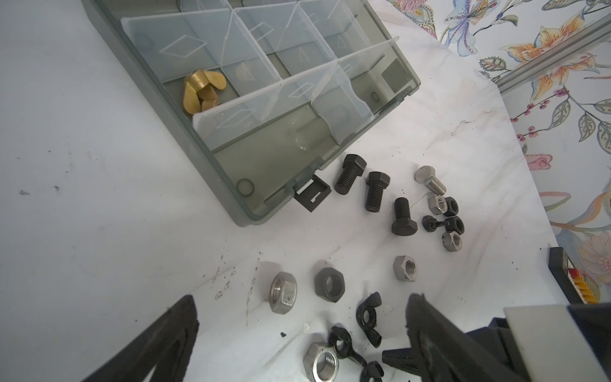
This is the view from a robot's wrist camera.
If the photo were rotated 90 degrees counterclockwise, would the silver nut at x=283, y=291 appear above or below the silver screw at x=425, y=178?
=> below
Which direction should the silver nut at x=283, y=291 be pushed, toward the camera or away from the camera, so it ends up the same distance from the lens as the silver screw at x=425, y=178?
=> away from the camera
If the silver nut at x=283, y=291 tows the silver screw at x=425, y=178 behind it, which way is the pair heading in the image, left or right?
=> left
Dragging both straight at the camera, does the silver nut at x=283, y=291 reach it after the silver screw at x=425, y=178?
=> no
